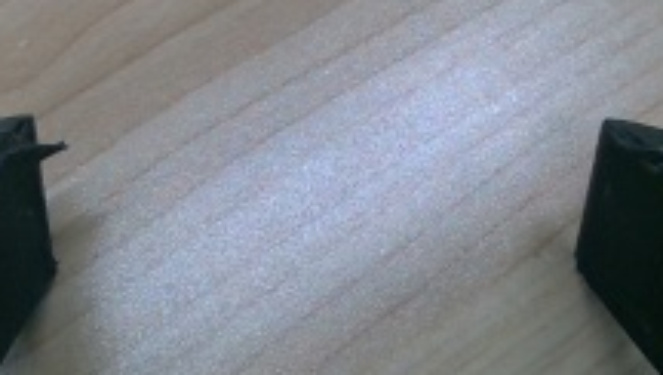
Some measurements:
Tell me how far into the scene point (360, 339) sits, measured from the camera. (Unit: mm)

99

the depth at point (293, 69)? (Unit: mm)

115

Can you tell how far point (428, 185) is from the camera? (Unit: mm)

109

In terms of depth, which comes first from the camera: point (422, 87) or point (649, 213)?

point (649, 213)

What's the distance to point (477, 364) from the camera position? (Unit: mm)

99

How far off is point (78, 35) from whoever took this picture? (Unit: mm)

114

